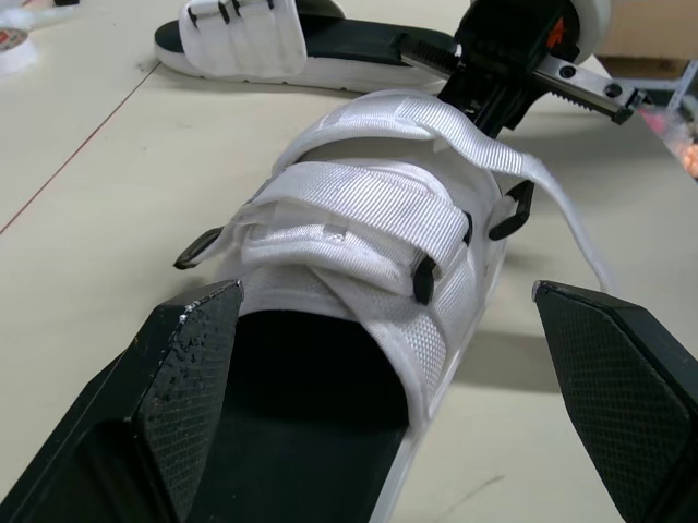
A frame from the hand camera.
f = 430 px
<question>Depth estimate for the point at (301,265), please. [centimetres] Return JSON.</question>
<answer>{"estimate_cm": 12.8}</answer>
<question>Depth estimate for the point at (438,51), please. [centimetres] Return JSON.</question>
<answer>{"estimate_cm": 21.9}</answer>
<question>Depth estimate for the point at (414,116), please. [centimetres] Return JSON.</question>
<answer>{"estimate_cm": 13.7}</answer>
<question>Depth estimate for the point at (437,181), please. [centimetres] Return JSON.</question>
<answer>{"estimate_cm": 13.5}</answer>
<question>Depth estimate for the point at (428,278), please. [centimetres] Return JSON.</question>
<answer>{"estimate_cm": 12.1}</answer>
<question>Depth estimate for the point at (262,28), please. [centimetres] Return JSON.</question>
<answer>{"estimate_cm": 31.2}</answer>
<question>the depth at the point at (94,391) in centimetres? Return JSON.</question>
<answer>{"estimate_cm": 6.1}</answer>
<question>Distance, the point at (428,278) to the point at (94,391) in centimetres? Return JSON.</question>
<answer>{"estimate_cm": 8.5}</answer>
